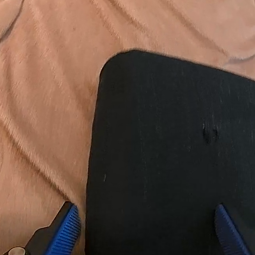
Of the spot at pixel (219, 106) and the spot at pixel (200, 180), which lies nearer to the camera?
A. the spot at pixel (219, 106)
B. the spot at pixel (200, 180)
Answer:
B
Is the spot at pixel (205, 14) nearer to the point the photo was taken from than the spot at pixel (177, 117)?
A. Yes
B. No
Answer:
B
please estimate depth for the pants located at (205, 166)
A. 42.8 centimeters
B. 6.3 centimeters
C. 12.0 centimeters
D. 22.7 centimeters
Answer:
C
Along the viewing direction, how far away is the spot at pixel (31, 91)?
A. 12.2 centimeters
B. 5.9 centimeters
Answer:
A
